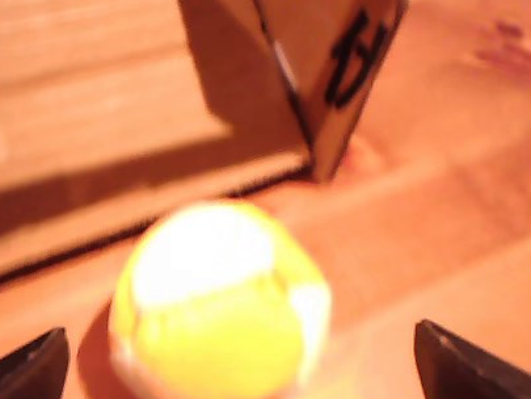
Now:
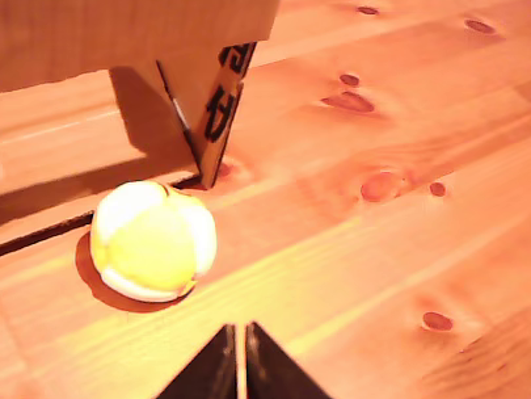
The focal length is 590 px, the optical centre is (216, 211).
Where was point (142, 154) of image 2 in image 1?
[225, 128]
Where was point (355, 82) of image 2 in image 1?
[518, 33]
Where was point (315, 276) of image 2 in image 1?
[502, 327]
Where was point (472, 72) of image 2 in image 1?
out of view
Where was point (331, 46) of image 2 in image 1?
out of view
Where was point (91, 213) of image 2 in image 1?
[144, 218]
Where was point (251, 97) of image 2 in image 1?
hidden
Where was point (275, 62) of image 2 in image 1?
hidden
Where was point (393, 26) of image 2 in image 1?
out of view
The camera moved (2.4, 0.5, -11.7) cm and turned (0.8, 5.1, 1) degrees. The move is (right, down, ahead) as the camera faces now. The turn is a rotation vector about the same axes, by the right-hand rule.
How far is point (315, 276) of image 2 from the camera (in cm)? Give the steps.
Same point in image 1: (502, 327)
Lens distortion: small
With the camera's turn undone = (502, 327) rotated by (-0.8, -5.1, -1) degrees = (442, 327)
Shift in x = 442 − 315 = 127 px
Pixels from centre = 442 − 216 = 226 px
Depth = (focal length × move right − pixels from centre × move ahead) / shift = (590 × 2.4 − 226 × (-11.7)) / 127 = (1416 − (-2644.2)) / 127 = 4060.2 / 127 = 32.0 cm
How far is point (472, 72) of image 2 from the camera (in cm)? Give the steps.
Same point in image 1: out of view, so can't triangulate
Depth ≈ 48.9 cm
